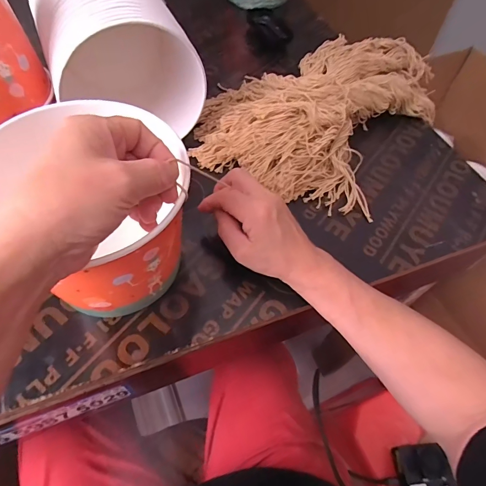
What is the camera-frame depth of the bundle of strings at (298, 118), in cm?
50.1
